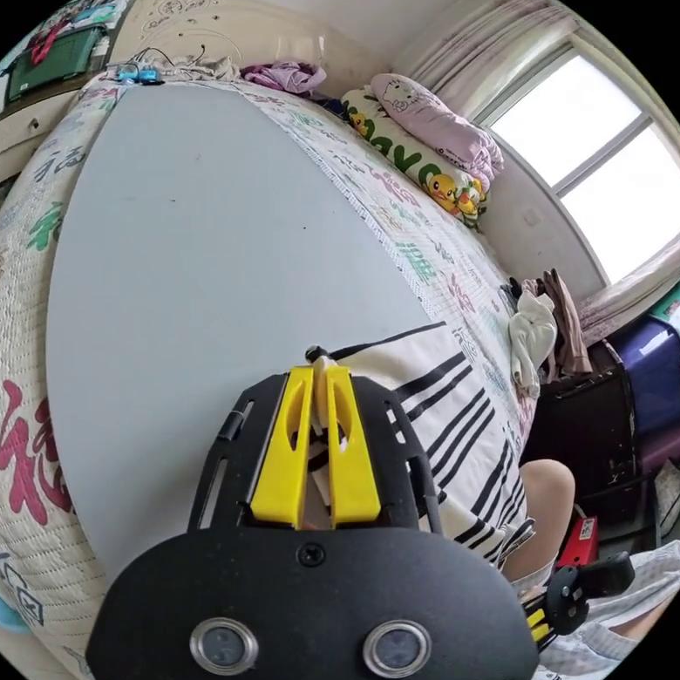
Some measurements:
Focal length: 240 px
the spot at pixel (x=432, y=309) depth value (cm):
46
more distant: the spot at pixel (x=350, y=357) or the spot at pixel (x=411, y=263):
spot at pixel (x=411, y=263)
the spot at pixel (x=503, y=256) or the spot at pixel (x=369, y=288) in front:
spot at pixel (x=369, y=288)
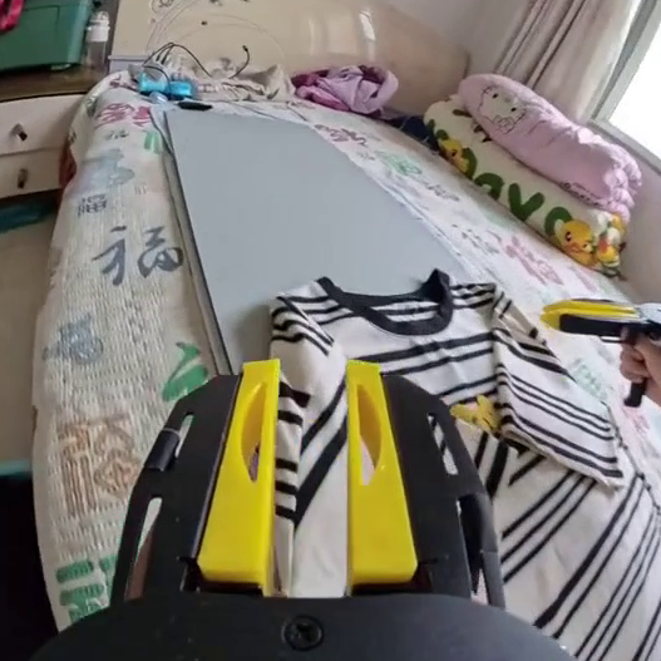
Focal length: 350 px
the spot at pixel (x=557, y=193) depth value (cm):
118
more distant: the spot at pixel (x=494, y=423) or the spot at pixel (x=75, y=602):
spot at pixel (x=494, y=423)
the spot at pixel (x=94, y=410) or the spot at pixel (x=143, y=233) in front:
spot at pixel (x=94, y=410)
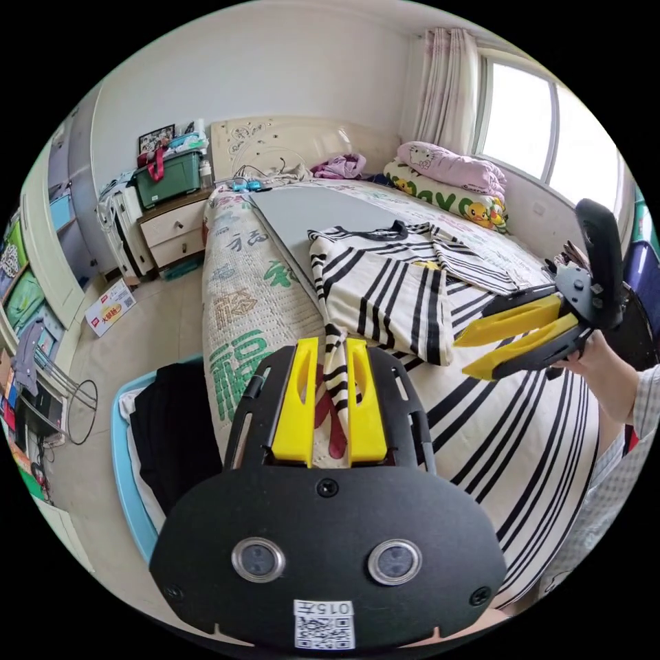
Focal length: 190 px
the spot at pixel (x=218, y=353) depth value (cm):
25
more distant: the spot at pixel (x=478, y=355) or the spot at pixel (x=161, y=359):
spot at pixel (x=161, y=359)
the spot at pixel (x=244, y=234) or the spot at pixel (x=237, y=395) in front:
spot at pixel (x=237, y=395)
